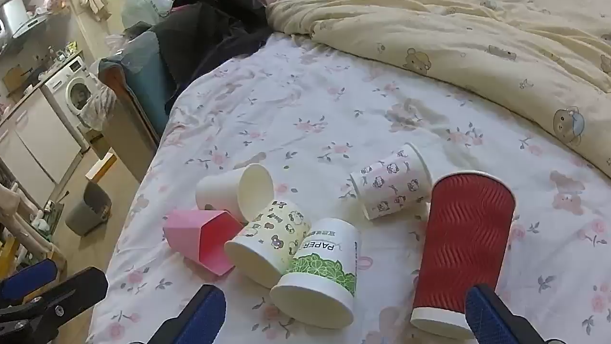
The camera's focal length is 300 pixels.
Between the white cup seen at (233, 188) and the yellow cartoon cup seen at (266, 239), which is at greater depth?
the white cup
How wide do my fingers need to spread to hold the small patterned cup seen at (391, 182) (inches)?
3.0 in
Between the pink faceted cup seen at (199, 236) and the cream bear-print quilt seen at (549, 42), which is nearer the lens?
the pink faceted cup
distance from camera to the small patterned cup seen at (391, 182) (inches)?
11.2 in
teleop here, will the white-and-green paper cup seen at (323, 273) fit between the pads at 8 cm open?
yes
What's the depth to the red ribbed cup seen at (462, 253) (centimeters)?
21.9 cm
